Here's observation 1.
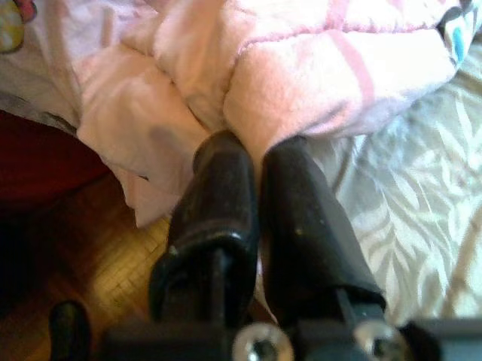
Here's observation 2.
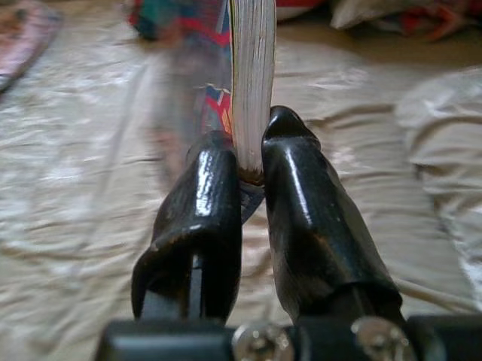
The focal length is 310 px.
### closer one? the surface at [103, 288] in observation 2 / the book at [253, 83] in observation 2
the book at [253, 83] in observation 2

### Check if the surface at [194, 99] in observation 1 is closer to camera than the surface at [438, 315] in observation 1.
yes

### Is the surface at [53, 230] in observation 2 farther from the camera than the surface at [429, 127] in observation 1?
yes

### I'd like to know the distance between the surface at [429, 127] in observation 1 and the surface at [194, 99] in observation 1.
32.2 centimeters

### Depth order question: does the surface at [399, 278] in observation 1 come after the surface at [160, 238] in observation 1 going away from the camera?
no

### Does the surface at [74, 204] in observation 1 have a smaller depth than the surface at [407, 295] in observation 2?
no

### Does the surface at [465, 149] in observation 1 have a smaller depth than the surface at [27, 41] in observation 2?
yes

